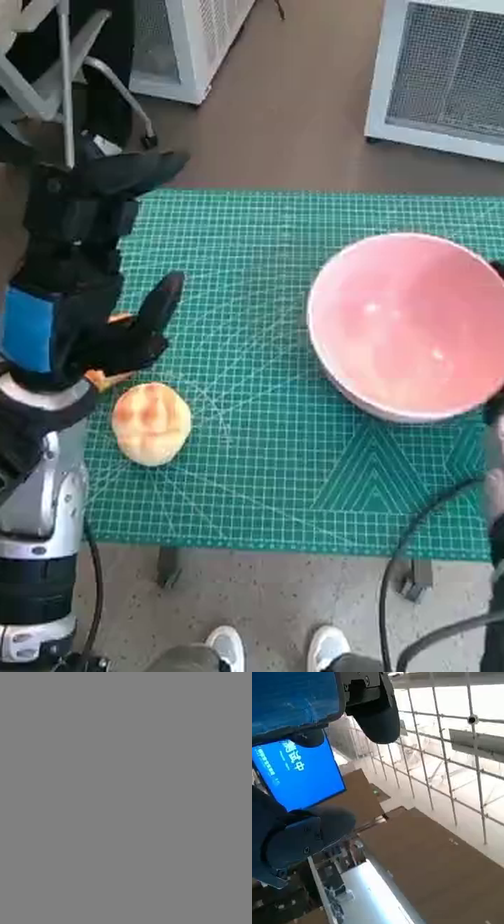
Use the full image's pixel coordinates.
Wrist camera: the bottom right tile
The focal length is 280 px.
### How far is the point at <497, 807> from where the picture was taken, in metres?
3.34 metres.

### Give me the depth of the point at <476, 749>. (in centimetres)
329 centimetres.

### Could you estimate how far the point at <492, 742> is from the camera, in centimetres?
309 centimetres.

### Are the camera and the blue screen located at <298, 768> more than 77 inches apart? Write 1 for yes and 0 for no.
0

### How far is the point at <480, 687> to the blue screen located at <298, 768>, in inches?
93 inches.

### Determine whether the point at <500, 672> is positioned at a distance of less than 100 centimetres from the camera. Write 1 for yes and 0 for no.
0

